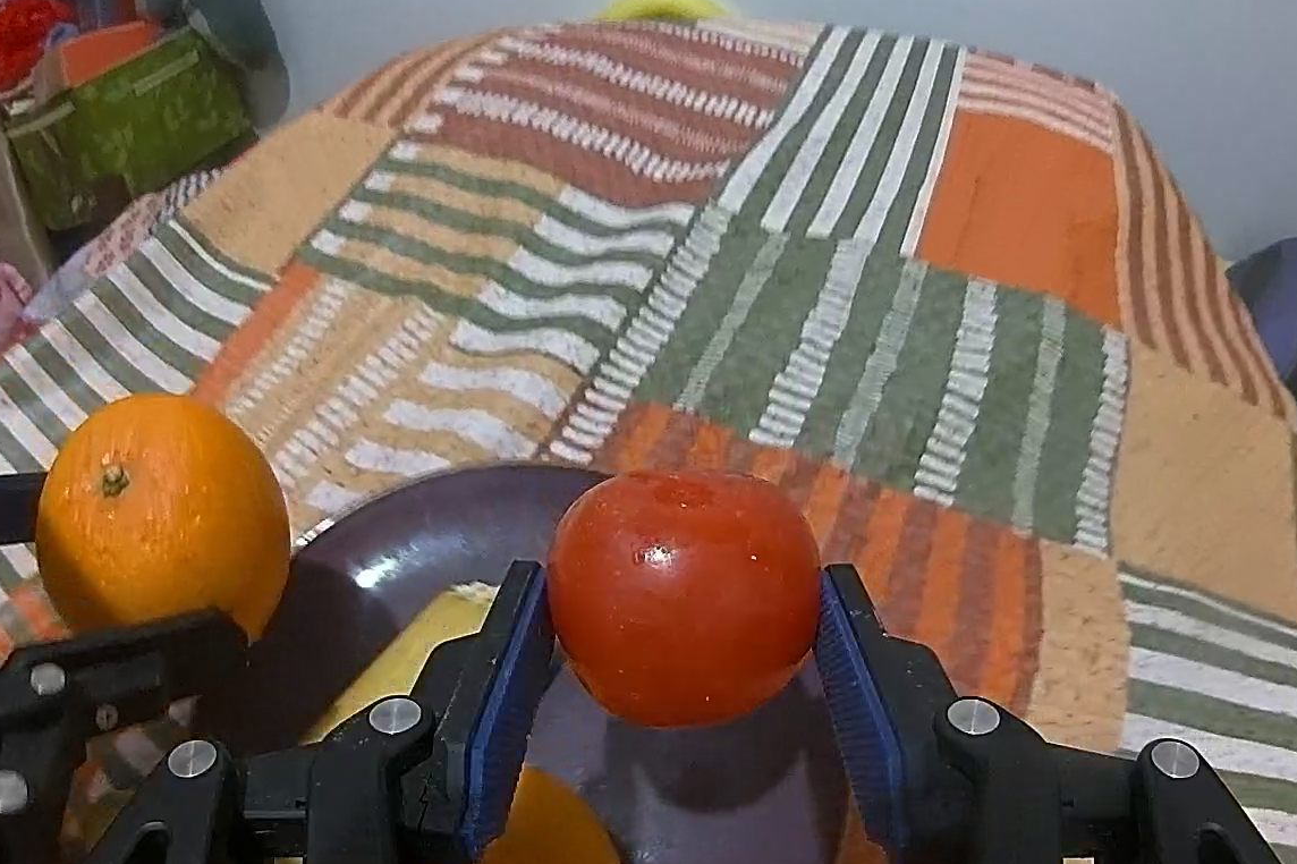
For my depth test, please say which of the purple plate and the patchwork striped bedspread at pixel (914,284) is the farther object. Format: JSON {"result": "patchwork striped bedspread"}
the tomato, width
Use centimetres. Format: JSON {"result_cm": 4.2}
Report the depth value at the tomato. Use centimetres. Format: JSON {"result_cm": 9.7}
